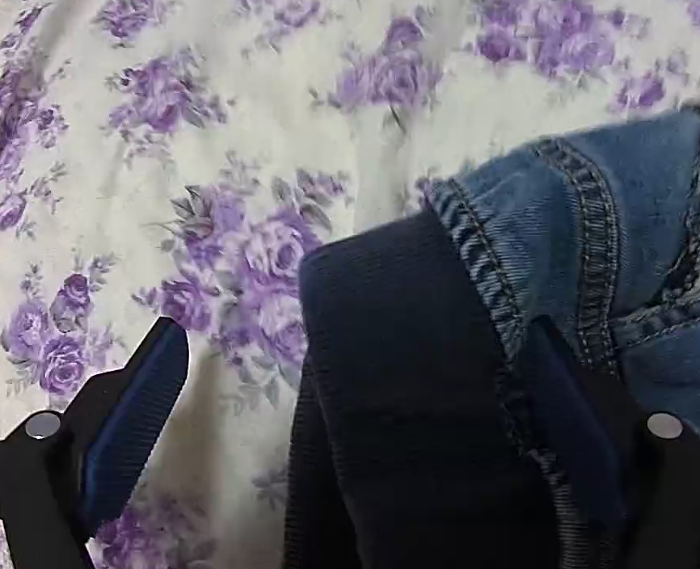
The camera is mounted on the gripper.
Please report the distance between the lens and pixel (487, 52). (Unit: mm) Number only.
173
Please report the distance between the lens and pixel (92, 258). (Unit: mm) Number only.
155
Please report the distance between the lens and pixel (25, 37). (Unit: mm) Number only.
207
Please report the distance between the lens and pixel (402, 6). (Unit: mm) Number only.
185
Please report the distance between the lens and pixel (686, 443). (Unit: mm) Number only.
67
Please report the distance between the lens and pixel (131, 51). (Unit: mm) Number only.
195
